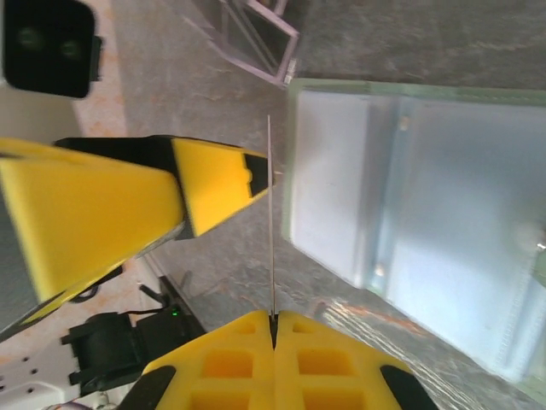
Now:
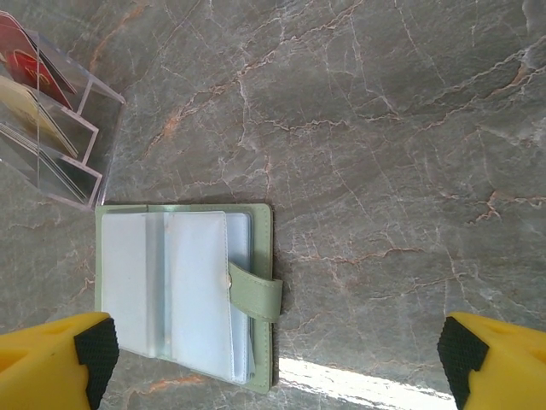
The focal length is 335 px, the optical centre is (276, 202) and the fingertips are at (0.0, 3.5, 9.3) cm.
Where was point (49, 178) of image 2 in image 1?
[236, 37]
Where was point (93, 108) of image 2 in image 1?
out of view
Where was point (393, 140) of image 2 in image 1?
out of view
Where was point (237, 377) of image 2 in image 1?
[504, 369]
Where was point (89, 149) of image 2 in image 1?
out of view
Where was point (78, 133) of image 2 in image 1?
out of view
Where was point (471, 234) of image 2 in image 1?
out of view
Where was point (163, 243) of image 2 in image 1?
[391, 144]
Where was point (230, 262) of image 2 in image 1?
out of view
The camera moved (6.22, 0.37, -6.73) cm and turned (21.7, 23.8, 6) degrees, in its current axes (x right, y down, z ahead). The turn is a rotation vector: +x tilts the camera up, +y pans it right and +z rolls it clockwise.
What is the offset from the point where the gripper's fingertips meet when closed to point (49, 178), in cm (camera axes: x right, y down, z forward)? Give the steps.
Same point in image 1: (236, 37)
Lens distortion: small, but the parallax is too slight for a reliable depth
Depth by eye ≈ 23.1 cm
Right of the camera ≈ -15.8 cm
Down from the camera ≈ -1.7 cm
Offset = (right, down, depth) − fingertips = (-15.8, -1.7, 23.1) − (0.0, 3.5, 9.3) = (-15.8, -5.2, 13.8) cm
Would closing now pinch that exact spot? no
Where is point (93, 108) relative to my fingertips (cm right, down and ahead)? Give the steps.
Same point in image 1: out of view, so can't triangulate
Depth by eye ≈ 24.5 cm
Right of the camera ≈ -13.6 cm
Down from the camera ≈ -6.9 cm
Offset = (right, down, depth) − fingertips = (-13.6, -6.9, 24.5) − (0.0, 3.5, 9.3) = (-13.6, -10.4, 15.2) cm
Would closing now pinch that exact spot? no
